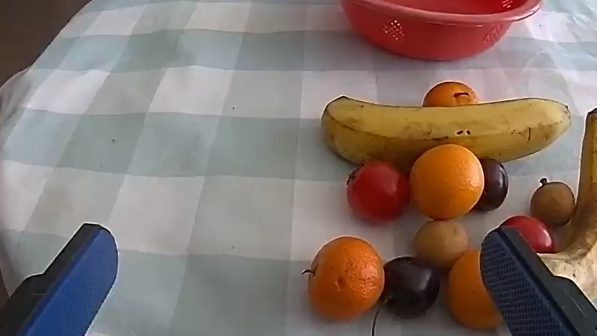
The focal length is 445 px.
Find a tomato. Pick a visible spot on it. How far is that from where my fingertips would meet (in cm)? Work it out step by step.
Where the fingertips would meet: at (295, 219), depth ≈ 13.1 cm
Tomato: at (378, 191), depth ≈ 22.1 cm
Ahead = object depth - fingertip depth = 22.1 - 13.1 = 9.0 cm
Right of the fingertips ≈ 4.2 cm
Down from the fingertips ≈ 1.0 cm
Total distance = √(ahead² + right² + down²) = √(9.0² + 4.2² + 1.0²) = 10.0 cm
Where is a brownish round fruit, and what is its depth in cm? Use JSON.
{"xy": [552, 201], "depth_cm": 20.8}
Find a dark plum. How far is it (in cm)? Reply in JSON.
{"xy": [409, 284], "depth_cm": 18.3}
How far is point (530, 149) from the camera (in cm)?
23.6
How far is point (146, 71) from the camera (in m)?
0.344
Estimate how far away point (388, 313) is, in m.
0.188
